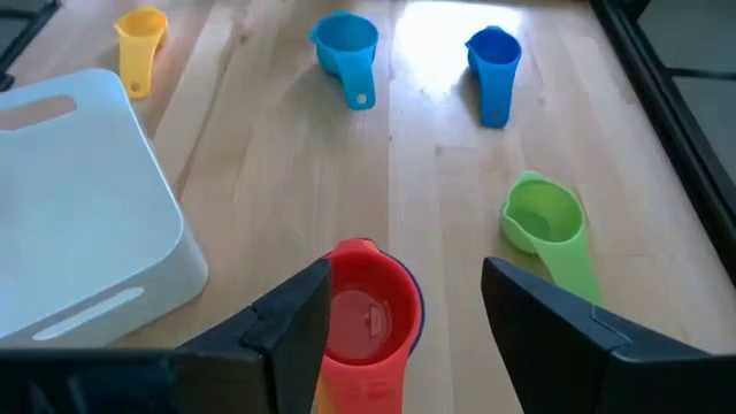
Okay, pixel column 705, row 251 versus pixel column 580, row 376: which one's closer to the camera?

pixel column 580, row 376

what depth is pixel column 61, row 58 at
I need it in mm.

about 416 millimetres

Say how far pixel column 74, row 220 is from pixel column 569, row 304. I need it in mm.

about 368 millimetres

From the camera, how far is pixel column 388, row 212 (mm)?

about 335 millimetres

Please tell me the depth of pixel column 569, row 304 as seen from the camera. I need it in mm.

about 74 millimetres

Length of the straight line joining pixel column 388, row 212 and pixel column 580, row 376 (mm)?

about 273 millimetres

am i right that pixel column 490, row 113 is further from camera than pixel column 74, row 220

yes

